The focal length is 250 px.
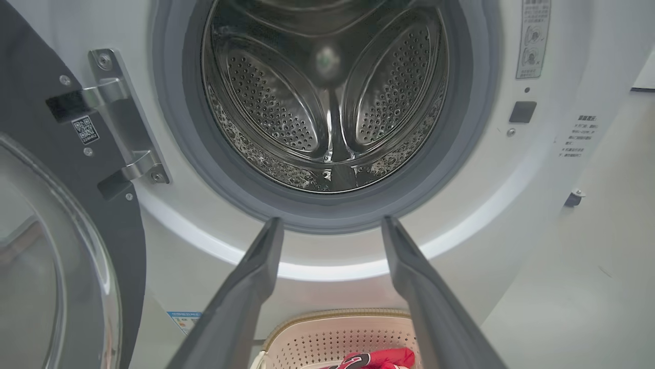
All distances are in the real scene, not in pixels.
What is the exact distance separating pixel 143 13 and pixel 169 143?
11.1 centimetres

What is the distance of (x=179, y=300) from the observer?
1.192 ft

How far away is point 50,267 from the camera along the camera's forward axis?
0.507 feet

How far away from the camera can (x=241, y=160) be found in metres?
0.32

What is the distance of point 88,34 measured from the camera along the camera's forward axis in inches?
7.29

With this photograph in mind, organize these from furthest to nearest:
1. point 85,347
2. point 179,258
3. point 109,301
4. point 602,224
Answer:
point 602,224
point 179,258
point 85,347
point 109,301

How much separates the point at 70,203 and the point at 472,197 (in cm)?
33.5

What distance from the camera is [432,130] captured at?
0.895 feet

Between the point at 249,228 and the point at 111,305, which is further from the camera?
the point at 249,228

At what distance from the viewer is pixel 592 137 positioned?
8.81 inches

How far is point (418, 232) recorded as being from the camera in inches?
12.43

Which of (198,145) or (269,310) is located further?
(269,310)

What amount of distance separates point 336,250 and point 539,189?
0.791 feet

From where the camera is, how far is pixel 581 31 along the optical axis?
0.583 ft

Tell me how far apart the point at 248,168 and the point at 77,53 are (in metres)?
0.19

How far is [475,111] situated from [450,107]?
1.04 inches

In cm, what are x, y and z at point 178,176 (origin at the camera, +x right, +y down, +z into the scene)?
(-15.7, -0.8, 26.5)

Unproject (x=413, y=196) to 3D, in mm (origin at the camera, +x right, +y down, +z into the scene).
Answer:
(100, 15, 281)

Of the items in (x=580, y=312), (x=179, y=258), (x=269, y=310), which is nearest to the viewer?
(x=179, y=258)

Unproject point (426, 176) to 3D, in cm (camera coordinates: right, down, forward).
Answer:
(11.1, -0.7, 27.0)

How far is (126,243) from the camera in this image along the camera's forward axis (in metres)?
0.22

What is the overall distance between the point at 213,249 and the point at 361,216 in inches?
7.34

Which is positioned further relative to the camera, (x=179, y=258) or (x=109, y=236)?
(x=179, y=258)
